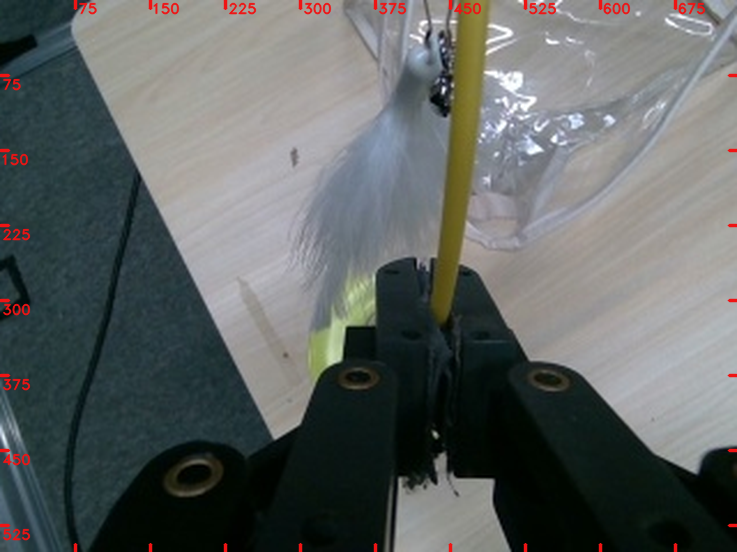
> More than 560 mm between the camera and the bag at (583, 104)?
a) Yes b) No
b
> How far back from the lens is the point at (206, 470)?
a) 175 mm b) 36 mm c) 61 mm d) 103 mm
c
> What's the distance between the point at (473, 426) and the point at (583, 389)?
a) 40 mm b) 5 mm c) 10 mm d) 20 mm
d
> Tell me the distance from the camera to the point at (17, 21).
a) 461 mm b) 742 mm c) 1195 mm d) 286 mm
c
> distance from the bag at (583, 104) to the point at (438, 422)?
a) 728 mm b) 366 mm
b
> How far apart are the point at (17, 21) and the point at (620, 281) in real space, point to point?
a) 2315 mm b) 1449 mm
b
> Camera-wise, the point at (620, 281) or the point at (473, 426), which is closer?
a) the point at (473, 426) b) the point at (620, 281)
a
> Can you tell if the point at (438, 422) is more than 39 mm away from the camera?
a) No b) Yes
b
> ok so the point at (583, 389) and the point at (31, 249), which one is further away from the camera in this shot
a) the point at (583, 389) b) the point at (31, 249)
b
